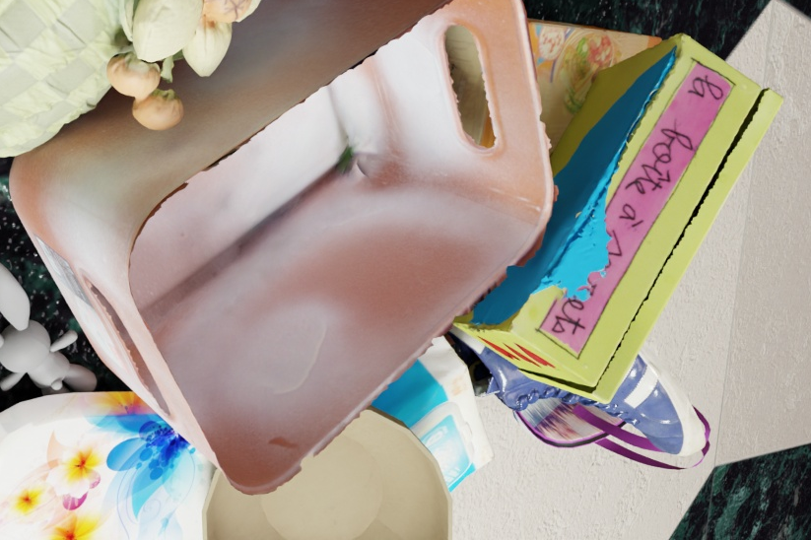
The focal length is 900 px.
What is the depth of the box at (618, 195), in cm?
58.7
